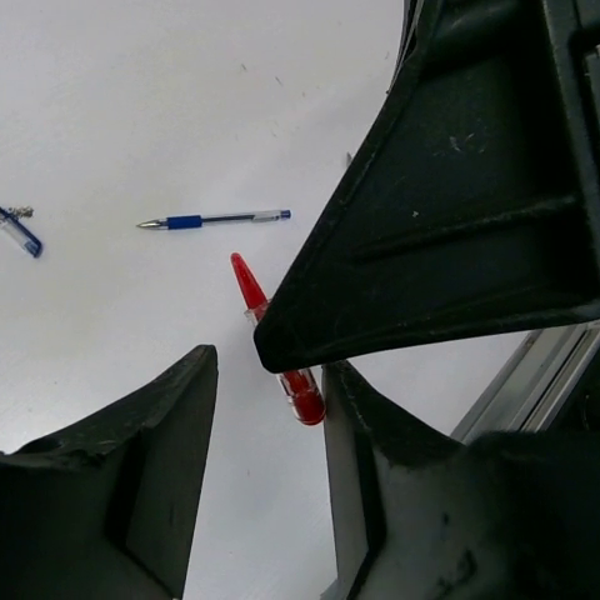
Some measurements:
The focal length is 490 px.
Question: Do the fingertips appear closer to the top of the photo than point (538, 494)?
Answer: yes

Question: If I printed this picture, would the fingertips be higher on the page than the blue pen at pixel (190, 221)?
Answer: no

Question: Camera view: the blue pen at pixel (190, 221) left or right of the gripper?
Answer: left

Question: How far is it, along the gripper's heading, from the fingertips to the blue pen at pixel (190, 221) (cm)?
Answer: 24.1 cm

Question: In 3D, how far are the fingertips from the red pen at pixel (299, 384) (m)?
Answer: 0.018 m

